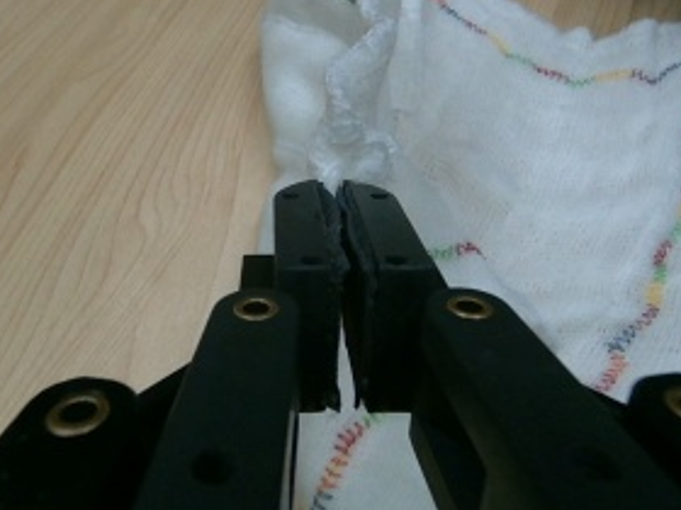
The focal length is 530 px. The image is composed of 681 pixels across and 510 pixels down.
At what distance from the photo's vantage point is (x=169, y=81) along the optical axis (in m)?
0.239

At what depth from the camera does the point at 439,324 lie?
7.4cm

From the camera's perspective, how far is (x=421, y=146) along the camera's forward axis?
0.208 meters

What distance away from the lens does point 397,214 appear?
103 mm

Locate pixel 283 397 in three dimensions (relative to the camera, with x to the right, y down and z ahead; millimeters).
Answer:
(-7, 16, 60)

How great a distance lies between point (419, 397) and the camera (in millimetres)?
85

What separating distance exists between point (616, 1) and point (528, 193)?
11.6 centimetres

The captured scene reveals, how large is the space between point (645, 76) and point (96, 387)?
0.237m

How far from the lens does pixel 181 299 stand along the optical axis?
187mm

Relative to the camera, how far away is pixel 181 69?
0.796 feet

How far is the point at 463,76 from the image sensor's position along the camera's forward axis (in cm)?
22.7

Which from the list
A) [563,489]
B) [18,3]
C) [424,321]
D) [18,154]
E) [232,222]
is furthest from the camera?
[18,3]

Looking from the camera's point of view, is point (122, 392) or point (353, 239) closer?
point (122, 392)

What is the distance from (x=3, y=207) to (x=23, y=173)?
1.8cm

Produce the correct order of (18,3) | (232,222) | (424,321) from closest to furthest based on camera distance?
1. (424,321)
2. (232,222)
3. (18,3)

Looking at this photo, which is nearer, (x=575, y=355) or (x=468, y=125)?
(x=575, y=355)

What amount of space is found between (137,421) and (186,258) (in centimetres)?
14.0

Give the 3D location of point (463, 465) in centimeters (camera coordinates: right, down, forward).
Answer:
(1.6, 2.9, 7.4)

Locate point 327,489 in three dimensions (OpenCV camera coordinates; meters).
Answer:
(-0.004, 0.067, 0.152)

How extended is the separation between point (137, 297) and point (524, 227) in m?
0.141

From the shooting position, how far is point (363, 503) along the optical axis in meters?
0.150

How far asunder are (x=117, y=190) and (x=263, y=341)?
168 mm

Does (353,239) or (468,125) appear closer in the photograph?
(353,239)
